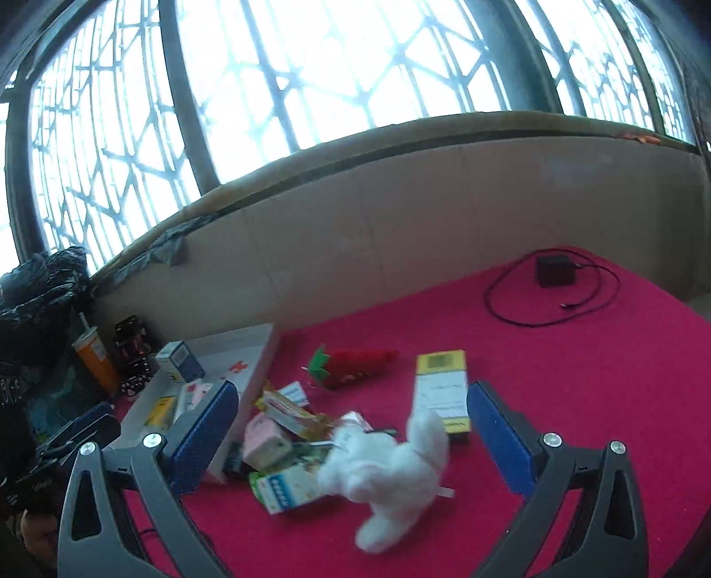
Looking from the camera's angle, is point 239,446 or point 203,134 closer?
point 239,446

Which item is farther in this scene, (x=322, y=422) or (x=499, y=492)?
(x=322, y=422)

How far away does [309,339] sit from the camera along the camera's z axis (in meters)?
0.48

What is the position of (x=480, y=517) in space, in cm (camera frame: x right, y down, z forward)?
(10.0, 16.9, 14.7)

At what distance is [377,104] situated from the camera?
0.54 m

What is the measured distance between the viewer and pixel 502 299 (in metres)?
0.39

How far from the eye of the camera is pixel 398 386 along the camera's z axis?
1.038ft

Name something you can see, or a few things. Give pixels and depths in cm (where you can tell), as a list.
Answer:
- orange cup (93, 355)
- white plush (391, 471): 16.0 cm
- yellow-white box (442, 395): 25.3 cm

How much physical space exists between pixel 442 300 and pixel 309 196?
28.5 cm

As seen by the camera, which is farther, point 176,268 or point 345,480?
point 176,268

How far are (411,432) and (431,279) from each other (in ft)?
1.17

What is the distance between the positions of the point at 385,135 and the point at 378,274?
25.6 cm

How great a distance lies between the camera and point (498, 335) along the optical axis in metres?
0.33

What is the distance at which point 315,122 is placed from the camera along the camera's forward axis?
55.6cm

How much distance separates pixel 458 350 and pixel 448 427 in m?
0.11

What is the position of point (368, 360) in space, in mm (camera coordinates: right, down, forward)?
(20, 72, 329)

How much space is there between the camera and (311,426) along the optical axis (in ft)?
0.83

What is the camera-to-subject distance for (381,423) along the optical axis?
27.4cm
